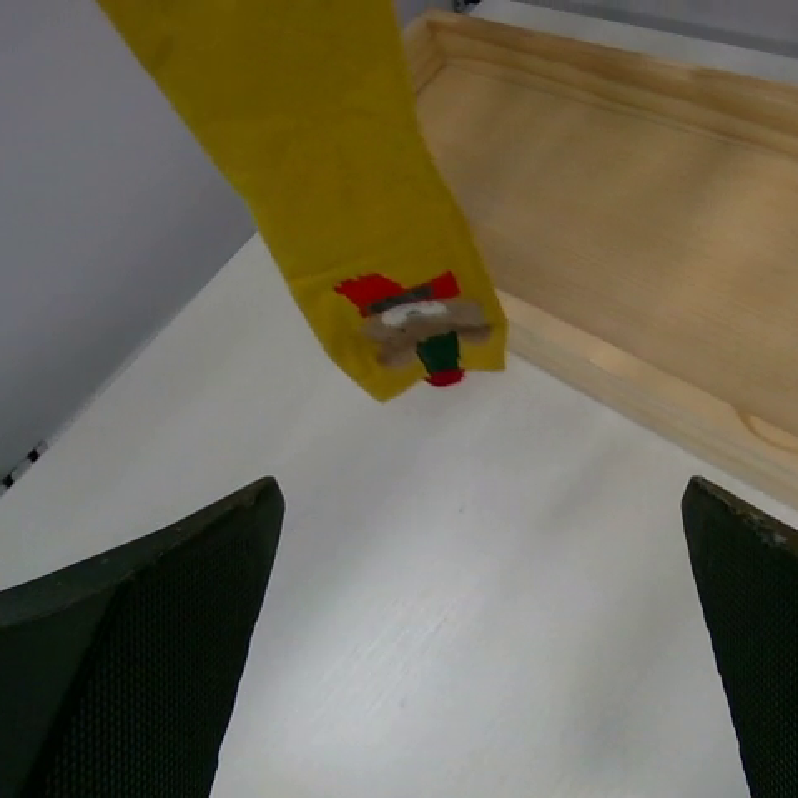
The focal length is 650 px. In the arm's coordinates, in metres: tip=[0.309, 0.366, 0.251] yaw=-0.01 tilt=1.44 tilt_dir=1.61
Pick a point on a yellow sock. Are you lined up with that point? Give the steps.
Yellow sock: at (291, 90)
Where the gripper would land if it went straight down: (615, 671)
Offset right in the image ≈ -0.057 m
Offset up in the image ≈ 0.135 m
Image right, in the arm's axes = (cos(yaw), sin(yaw)) = (cos(-0.01), sin(-0.01)) = (1.000, -0.010)
Image up, in the arm's axes = (-sin(yaw), cos(yaw)) = (0.010, 1.000)
Move = offset right × image right + offset up × image up = -0.057 × (1.000, -0.010) + 0.135 × (0.010, 1.000) = (-0.056, 0.136) m
New position = tip + move = (0.309, 0.366) + (-0.056, 0.136) = (0.253, 0.502) m
Length of the move = √((-0.056)² + 0.136²) = 0.147 m
Lined up (within 0.02 m)? 0.147 ≥ 0.02, so no
